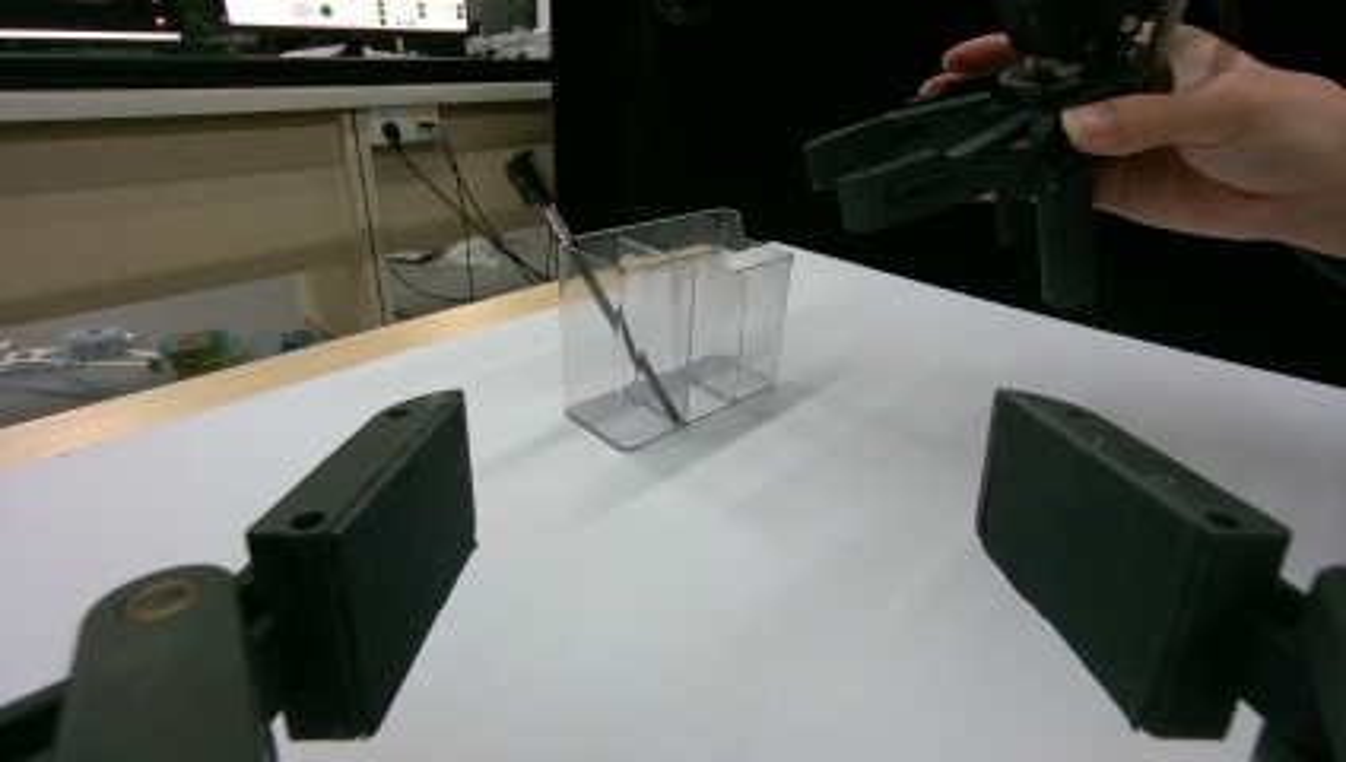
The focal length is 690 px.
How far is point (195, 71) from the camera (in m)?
1.205
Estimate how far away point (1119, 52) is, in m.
0.274
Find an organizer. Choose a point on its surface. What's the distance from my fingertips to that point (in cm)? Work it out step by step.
Where the fingertips would meet: at (731, 426), depth ≈ 11.4 cm
Organizer: at (684, 338), depth ≈ 36.3 cm
Forward = object depth - fingertip depth = 36.3 - 11.4 = 24.9 cm
Right of the fingertips ≈ -0.4 cm
Down from the fingertips ≈ -3.0 cm
Distance = sqrt(forward^2 + right^2 + down^2) = sqrt(24.9^2 + (-0.4)^2 + (-3.0)^2) = 25.1 cm
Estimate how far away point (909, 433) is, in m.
0.399
